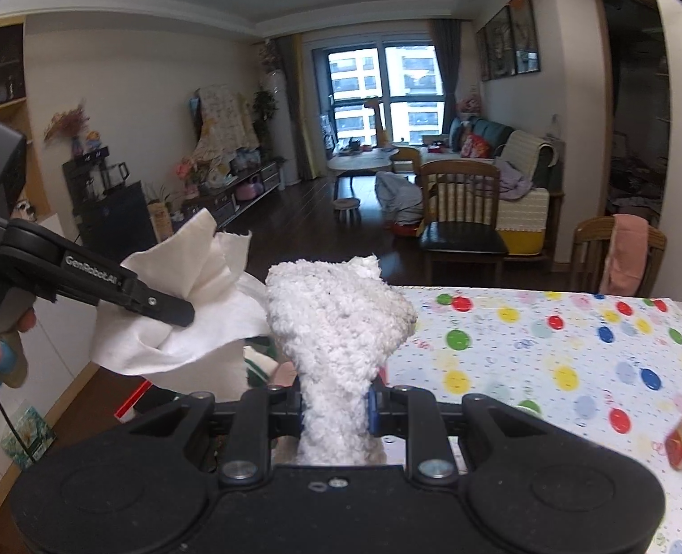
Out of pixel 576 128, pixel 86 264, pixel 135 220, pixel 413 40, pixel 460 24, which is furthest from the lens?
pixel 413 40

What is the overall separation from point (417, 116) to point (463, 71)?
3.223 ft

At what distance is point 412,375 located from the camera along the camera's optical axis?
46.4 centimetres

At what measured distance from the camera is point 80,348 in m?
1.51

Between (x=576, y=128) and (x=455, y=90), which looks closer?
(x=576, y=128)

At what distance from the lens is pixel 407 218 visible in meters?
2.50

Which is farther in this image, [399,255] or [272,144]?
[272,144]

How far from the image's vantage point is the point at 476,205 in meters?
1.72

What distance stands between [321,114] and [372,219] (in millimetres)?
2493

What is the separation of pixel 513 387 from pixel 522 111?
8.881 feet

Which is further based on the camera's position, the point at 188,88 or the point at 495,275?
the point at 188,88

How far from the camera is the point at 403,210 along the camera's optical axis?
2490 millimetres

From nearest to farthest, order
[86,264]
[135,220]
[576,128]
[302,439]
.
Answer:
[302,439] → [86,264] → [576,128] → [135,220]

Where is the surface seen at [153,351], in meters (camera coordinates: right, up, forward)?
(-0.111, -0.043, 0.173)

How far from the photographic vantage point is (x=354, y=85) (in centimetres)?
436.6

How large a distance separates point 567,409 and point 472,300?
0.952 feet

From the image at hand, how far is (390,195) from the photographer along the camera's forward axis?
98.44 inches

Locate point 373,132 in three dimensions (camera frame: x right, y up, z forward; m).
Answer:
(0.473, 2.127, 4.573)

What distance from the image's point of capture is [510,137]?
2.17 metres

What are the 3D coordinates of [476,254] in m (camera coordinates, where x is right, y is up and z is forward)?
(0.619, 0.107, 1.445)

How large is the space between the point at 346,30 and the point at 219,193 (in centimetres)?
297.2

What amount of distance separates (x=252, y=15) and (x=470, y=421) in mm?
4644

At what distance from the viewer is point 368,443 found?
9.8cm
